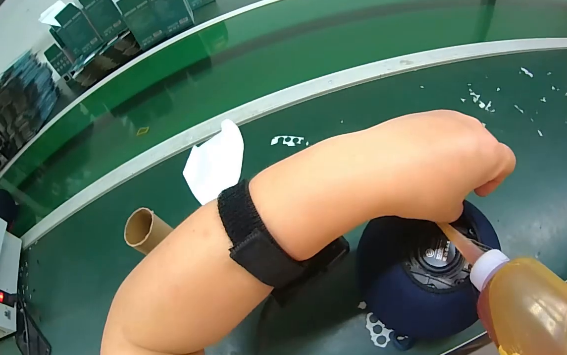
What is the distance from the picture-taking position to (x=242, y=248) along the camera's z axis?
5.82 inches

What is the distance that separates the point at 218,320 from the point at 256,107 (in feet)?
1.24

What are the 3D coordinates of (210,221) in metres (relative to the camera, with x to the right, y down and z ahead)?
(-0.041, 0.023, 0.165)

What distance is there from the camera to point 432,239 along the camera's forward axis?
218mm

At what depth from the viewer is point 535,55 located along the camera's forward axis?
1.443 ft

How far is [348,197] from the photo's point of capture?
5.84 inches

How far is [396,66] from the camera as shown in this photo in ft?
1.54

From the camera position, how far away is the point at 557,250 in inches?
9.66

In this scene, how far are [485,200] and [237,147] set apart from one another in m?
0.34

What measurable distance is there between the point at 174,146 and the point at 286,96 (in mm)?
197

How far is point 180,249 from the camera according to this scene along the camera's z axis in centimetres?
16.4

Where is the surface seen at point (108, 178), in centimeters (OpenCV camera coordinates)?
(-33.2, -1.0, 50.7)

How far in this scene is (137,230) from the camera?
311 mm

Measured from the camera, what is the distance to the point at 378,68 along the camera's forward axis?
1.555ft

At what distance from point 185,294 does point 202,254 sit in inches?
0.99

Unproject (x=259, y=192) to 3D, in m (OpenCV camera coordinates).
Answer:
(-0.013, 0.008, 0.164)
